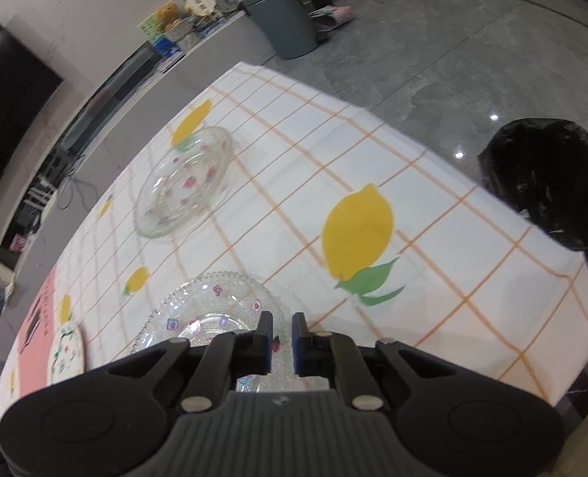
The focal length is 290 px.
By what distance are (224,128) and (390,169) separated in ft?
0.722

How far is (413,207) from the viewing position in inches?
7.07

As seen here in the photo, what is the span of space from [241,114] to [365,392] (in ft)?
1.126

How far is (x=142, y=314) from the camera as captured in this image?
252 mm

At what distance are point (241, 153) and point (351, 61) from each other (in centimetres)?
101.1

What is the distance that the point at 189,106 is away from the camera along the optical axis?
443mm

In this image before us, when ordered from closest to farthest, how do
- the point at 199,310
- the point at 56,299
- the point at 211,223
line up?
1. the point at 199,310
2. the point at 211,223
3. the point at 56,299

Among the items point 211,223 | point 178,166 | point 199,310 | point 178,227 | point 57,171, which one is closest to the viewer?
point 199,310

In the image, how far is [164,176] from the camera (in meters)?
0.347

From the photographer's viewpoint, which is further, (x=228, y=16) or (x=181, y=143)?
(x=228, y=16)

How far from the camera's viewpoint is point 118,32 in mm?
1037

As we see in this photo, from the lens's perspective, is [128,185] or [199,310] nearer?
[199,310]

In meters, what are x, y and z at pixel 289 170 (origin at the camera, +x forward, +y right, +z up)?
(0.246, -0.004, 0.058)

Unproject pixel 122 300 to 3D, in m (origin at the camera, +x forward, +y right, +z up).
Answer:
(0.278, -0.189, -0.067)

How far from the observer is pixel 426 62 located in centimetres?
83.0

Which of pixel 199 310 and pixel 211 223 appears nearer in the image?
pixel 199 310

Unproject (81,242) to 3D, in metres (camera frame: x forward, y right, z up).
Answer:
(0.419, -0.376, -0.004)

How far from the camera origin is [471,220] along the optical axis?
0.157 meters

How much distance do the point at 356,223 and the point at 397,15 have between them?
1517 millimetres

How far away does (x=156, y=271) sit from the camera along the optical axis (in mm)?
269

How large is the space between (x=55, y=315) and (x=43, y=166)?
145.2 cm

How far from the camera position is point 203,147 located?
332 millimetres

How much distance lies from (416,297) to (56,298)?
557 millimetres
